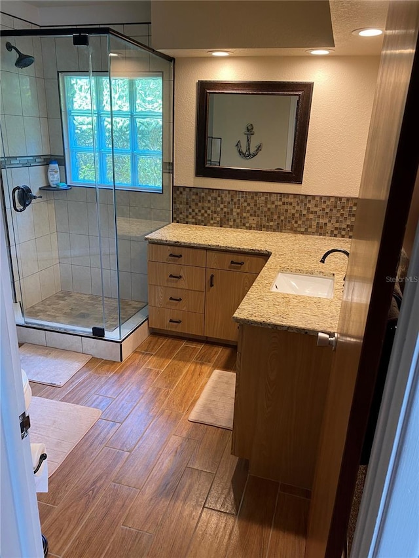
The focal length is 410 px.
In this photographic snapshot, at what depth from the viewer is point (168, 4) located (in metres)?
2.98

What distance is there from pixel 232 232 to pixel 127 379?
4.87ft

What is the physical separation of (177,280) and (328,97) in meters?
1.85

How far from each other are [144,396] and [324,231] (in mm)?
1960

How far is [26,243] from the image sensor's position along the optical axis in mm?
3584

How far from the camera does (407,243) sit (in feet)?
3.14

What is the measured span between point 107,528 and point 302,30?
3.15 m

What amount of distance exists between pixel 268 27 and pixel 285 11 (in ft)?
0.46

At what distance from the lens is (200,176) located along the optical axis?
11.9 ft

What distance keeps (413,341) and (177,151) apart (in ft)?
10.9

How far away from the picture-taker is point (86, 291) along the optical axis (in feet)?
12.1

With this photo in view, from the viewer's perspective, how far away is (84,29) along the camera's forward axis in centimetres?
264

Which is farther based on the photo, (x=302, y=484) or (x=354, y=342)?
(x=302, y=484)

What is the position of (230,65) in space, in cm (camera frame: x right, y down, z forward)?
(16, -171, 329)

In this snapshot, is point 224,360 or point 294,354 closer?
point 294,354

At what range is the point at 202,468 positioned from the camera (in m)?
2.19

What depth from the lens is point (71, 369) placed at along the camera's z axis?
305 centimetres

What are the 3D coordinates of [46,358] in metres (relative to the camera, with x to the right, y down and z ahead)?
(-1.26, 0.61, 3.18)

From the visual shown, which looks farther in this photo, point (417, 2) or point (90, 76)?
point (90, 76)

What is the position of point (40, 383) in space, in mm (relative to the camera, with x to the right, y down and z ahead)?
(-1172, 728, 2865)

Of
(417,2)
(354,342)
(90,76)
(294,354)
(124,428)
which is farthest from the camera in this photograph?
(90,76)

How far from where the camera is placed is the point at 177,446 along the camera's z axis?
7.65 ft

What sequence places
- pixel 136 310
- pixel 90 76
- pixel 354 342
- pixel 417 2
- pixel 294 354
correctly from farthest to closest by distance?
pixel 136 310, pixel 90 76, pixel 294 354, pixel 354 342, pixel 417 2
